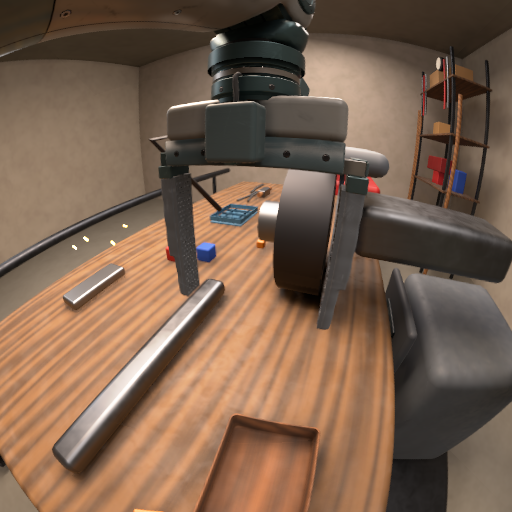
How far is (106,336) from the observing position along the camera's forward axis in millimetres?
459

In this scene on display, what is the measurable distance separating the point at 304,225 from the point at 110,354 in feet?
1.635

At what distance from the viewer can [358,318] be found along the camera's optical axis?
535 millimetres

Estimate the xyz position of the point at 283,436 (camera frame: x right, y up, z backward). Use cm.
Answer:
(4.2, -27.7, -29.1)

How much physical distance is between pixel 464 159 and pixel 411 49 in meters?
1.860

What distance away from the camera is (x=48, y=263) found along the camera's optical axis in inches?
93.19

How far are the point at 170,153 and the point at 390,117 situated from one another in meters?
3.858

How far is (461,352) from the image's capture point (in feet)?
1.447

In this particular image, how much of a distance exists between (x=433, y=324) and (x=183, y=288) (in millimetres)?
710

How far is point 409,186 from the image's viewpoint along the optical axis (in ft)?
10.138

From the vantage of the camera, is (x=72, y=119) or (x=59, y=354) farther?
(x=72, y=119)

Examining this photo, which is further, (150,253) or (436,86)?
(436,86)

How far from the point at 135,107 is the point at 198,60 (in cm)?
173.9

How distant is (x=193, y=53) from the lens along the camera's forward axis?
3176 mm

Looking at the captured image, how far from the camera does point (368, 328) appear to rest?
1.647 feet

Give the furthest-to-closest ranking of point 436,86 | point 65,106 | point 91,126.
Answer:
1. point 91,126
2. point 65,106
3. point 436,86

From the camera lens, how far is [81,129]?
2.981 metres

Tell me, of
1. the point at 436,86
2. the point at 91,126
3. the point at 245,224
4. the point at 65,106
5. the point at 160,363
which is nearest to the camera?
the point at 160,363

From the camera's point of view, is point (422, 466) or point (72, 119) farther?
point (72, 119)

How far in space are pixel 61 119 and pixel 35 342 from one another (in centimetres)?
420.7

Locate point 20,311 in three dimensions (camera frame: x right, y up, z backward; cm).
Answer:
(-74.4, -17.5, -47.4)

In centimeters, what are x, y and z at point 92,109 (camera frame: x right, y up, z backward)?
(-297.3, 266.3, -303.1)

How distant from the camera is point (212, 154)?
0.129 m
